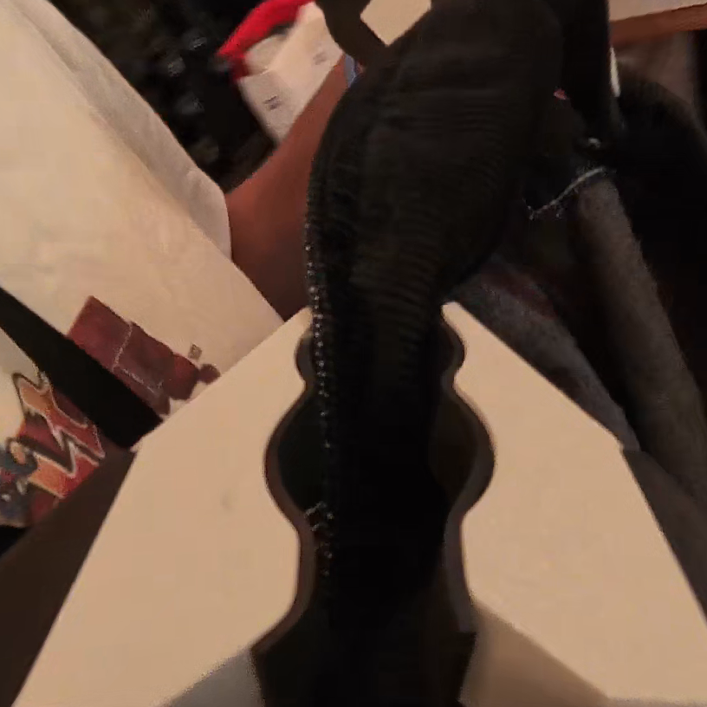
Distance between the spot at column 165, row 514 and the spot at column 407, row 265 please
(in mm)
63

Which of the two, the spot at column 420, row 612 or the spot at column 165, row 514, is further from the camera?
spot at column 420, row 612

Tell me if the spot at column 58, row 432 is nearer to the camera than 500 mm. Return a boolean.
true

From this vantage point, how far off is the spot at column 407, row 265? (in mm)
126

How much distance separates the camera from the spot at column 101, row 588? (in mm)
76

